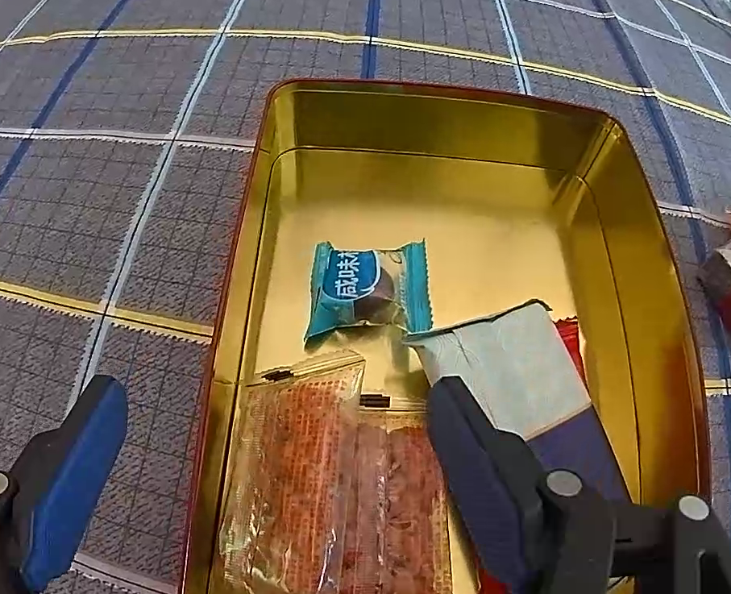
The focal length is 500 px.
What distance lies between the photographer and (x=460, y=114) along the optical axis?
0.736 feet

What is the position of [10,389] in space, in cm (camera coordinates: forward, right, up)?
(17.7, -15.5, -4.6)

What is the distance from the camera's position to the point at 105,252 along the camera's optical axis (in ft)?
0.702

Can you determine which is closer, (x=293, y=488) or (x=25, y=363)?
(x=293, y=488)

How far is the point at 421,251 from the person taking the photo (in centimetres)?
20.3

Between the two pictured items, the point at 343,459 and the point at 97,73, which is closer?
the point at 343,459

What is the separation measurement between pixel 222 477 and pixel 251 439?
0.016 m

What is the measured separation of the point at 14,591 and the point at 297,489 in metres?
0.103

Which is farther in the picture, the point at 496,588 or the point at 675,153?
the point at 675,153

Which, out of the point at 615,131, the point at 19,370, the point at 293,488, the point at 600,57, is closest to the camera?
the point at 293,488

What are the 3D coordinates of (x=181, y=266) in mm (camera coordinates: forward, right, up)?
(214, -83, 13)

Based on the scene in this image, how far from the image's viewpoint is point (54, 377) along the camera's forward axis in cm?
18.4

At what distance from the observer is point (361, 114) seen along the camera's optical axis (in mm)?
224

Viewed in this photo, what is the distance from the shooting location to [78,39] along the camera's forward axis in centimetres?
29.4

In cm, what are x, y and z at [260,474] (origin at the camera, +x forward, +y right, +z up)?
(15.2, -3.2, -5.8)

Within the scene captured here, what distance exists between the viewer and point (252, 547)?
14.1 centimetres

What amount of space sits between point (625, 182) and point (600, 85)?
137 mm

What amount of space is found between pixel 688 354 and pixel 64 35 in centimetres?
44.5

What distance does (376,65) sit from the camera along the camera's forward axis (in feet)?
0.944

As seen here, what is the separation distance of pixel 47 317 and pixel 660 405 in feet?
0.897

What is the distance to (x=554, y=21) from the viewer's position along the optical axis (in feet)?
1.109

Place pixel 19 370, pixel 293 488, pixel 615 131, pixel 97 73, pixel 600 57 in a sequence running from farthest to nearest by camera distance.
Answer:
pixel 600 57, pixel 97 73, pixel 615 131, pixel 19 370, pixel 293 488

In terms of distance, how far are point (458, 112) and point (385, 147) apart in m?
0.043
